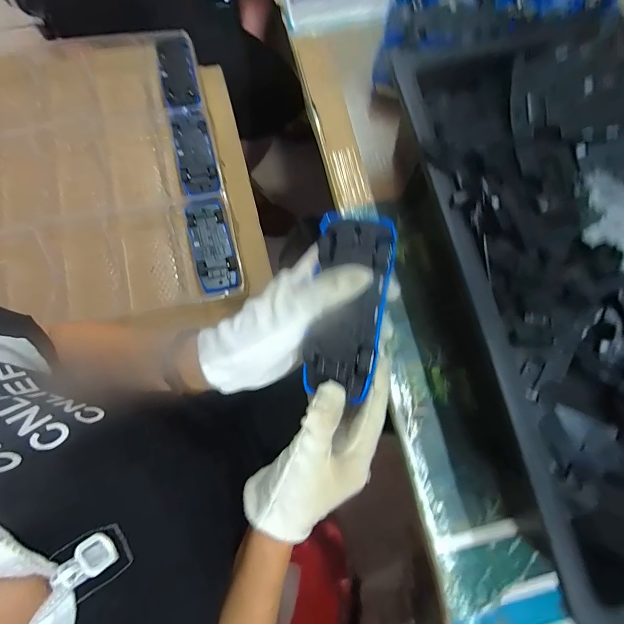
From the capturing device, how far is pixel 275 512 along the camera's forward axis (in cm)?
23.5

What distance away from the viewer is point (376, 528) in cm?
116.8

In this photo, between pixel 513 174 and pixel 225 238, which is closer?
pixel 513 174

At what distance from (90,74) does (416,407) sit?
71.4 centimetres

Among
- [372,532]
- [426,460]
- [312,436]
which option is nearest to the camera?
[312,436]

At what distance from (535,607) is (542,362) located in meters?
0.212

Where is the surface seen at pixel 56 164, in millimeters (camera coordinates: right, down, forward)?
(-396, -228, 530)

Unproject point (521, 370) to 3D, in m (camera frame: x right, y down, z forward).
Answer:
(0.184, 0.051, 0.299)

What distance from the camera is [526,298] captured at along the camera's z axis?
29.4 cm

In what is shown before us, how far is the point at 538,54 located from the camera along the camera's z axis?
298 mm

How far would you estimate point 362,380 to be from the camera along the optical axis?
0.795 ft

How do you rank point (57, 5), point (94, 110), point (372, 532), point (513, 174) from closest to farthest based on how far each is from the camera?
point (513, 174) < point (94, 110) < point (57, 5) < point (372, 532)

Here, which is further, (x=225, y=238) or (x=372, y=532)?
(x=372, y=532)

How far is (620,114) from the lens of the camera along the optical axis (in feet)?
0.971

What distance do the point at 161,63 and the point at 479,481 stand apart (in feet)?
2.365

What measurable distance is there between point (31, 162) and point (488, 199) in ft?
2.078

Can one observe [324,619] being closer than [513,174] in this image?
No

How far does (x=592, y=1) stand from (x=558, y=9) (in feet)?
0.104

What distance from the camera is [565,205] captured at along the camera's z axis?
0.282m

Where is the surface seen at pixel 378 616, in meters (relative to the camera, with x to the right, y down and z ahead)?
(0.195, 0.895, 1.003)

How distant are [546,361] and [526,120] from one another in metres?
0.209

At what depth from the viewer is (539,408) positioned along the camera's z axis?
0.963ft

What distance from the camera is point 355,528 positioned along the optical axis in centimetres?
119.9
